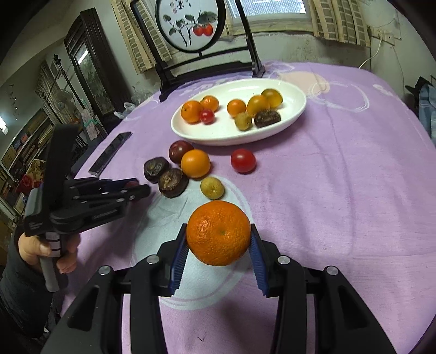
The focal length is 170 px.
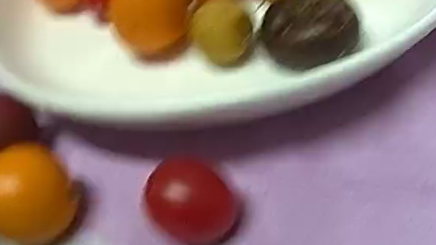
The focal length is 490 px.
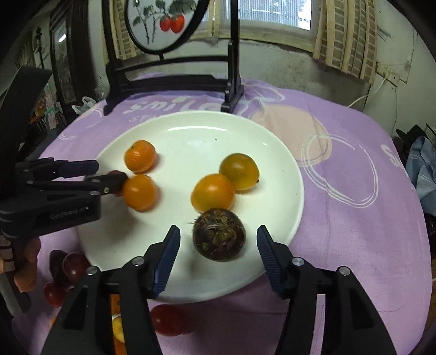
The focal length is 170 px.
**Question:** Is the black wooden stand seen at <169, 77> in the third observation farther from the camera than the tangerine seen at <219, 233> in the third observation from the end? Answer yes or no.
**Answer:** Yes.

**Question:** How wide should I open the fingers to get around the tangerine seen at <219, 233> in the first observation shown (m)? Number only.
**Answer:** 0.040

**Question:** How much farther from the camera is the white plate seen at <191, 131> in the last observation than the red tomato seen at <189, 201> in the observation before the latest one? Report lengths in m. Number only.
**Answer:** 0.096

